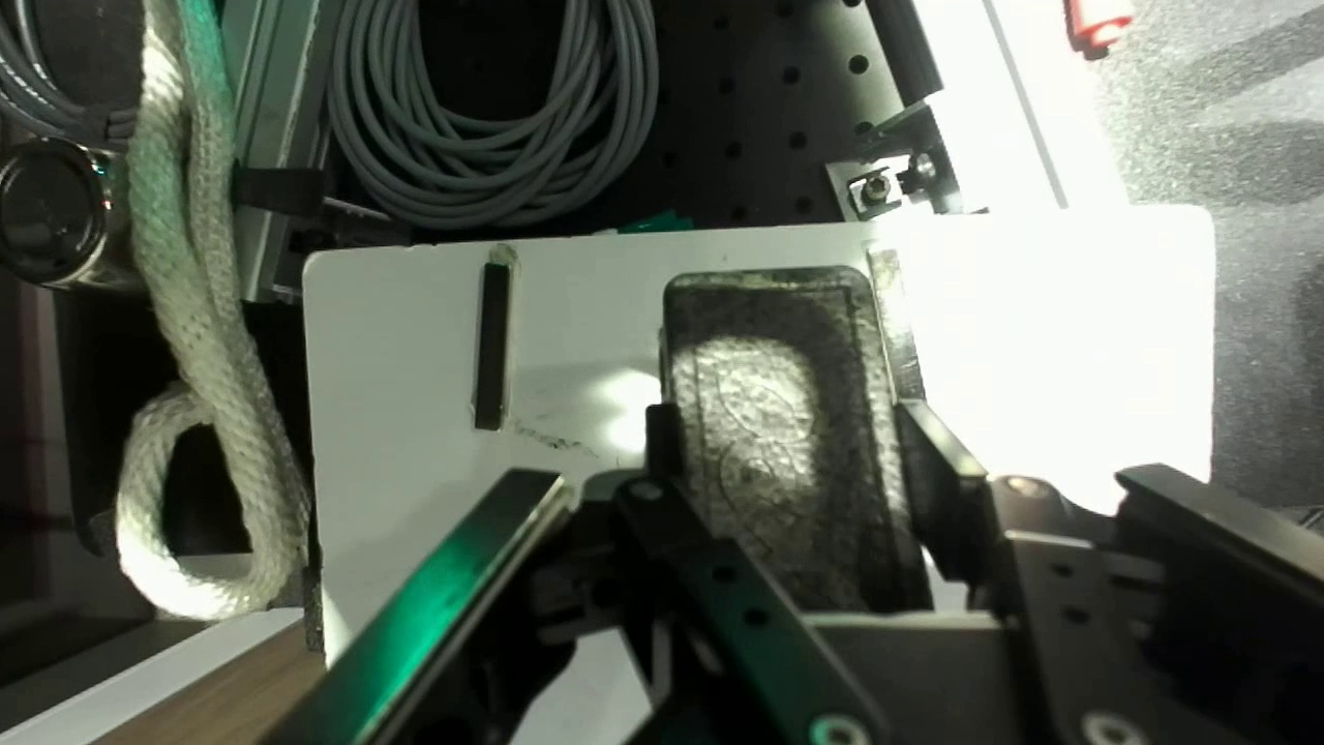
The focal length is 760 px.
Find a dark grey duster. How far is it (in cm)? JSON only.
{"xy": [784, 429], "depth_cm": 15.2}
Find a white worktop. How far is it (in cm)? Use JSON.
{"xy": [409, 353], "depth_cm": 27.3}
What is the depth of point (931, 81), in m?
0.256
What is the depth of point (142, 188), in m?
0.275
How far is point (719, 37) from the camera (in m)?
0.294
